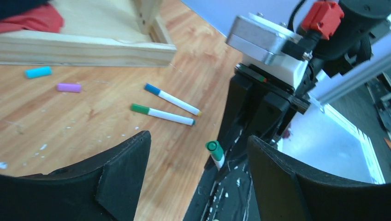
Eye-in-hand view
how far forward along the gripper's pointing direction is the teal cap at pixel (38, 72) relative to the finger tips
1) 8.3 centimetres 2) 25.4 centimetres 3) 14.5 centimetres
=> 3) 14.5 centimetres
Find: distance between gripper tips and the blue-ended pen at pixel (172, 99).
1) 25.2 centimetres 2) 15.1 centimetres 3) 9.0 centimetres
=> 1) 25.2 centimetres
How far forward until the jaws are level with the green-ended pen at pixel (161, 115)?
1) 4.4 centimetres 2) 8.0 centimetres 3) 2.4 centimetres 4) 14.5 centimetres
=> 4) 14.5 centimetres
